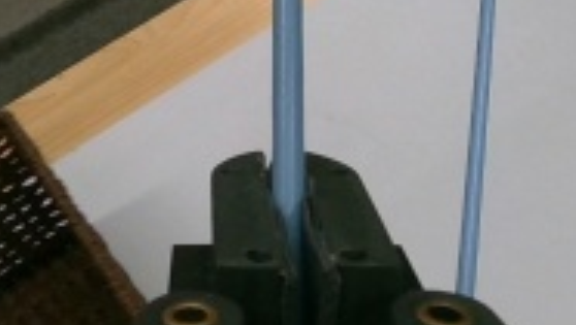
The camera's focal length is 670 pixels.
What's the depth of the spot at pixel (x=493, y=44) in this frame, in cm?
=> Around 46.2 cm
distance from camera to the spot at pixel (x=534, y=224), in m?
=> Around 0.389 m
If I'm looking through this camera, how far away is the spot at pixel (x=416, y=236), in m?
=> Around 0.391 m
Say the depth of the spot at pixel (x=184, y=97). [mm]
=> Around 471 mm
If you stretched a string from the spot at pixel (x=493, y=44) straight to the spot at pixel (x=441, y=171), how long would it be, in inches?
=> Around 4.2 in
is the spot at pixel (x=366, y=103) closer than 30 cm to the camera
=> No
